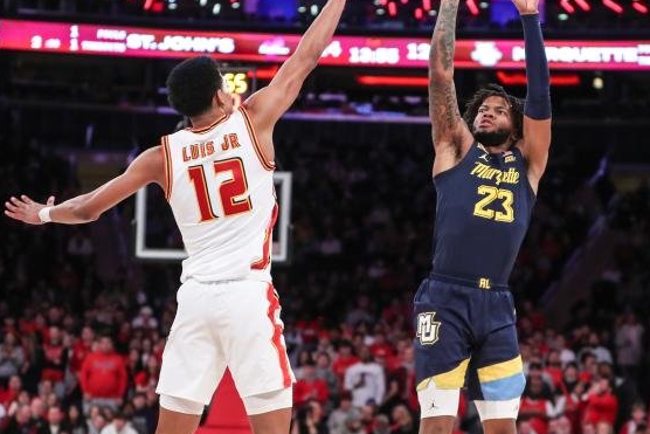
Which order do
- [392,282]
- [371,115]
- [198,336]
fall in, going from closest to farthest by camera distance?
[198,336]
[392,282]
[371,115]

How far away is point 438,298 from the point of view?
7190 mm

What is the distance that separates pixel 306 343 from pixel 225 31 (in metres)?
9.43

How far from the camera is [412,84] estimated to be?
37380 millimetres

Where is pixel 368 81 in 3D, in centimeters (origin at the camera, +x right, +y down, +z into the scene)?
(116, -357, 3739)

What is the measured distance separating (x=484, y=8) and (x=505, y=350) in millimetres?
25426

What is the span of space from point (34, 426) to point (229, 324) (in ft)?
42.6

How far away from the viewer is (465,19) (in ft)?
101

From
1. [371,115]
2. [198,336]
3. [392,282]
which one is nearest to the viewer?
[198,336]

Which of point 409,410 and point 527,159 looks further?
point 409,410

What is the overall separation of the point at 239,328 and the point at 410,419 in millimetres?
12066

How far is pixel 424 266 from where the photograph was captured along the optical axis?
28819 millimetres

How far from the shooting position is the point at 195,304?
6543 mm

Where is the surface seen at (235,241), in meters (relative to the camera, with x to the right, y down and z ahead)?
(-0.41, 0.11, 6.58)

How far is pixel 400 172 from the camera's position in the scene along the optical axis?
31755mm

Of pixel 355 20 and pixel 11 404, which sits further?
pixel 355 20

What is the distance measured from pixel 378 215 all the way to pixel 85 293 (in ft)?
22.4

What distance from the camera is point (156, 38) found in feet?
97.1

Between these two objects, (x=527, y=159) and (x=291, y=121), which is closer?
(x=527, y=159)

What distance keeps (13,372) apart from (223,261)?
14801mm

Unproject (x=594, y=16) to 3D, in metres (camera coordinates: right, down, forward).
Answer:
(5.95, -4.42, 31.09)

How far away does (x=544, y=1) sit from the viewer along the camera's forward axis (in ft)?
113

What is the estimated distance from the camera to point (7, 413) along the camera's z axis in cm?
1926
